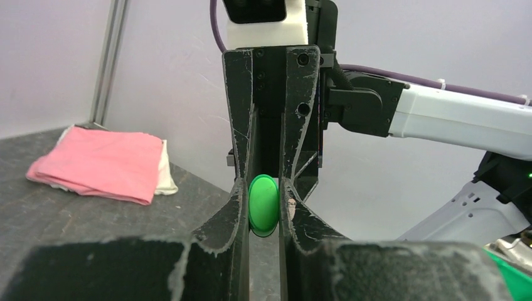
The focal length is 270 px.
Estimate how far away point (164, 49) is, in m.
0.715
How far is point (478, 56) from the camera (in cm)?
53.9
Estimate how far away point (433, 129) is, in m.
0.279
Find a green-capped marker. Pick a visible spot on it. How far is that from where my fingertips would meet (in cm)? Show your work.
Where the fingertips would meet: pixel (266, 185), depth ≈ 14.9 cm
Green-capped marker: pixel (263, 187), depth ≈ 12.5 cm
Ahead = object depth − fingertip depth = 12.5 − 14.9 = -2.4 cm
Right of the fingertips ≈ -0.1 cm
Down from the fingertips ≈ -0.2 cm
Straight-line distance = √(ahead² + right² + down²) = √((-2.4)² + (-0.1)² + (-0.2)²) = 2.4 cm
